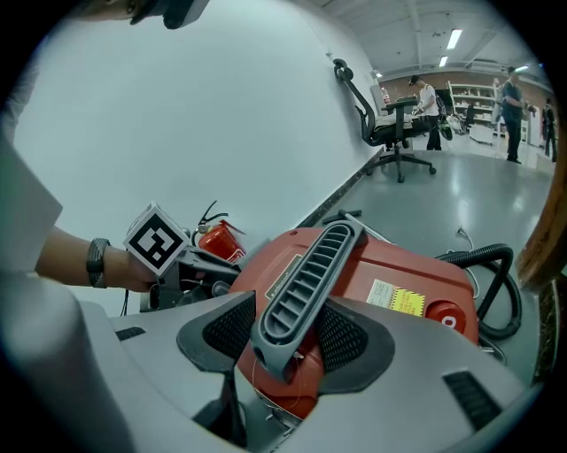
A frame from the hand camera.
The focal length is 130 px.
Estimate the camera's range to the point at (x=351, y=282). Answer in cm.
Estimated at 10.8 cm.

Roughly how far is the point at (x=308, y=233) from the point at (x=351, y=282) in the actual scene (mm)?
Close to 89 mm.

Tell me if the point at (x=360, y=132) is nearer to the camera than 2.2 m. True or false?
true

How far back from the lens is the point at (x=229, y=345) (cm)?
6.8 cm, roughly.

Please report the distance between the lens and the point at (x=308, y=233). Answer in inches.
About 7.2 in.

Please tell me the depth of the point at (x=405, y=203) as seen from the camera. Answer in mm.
701 mm from the camera.

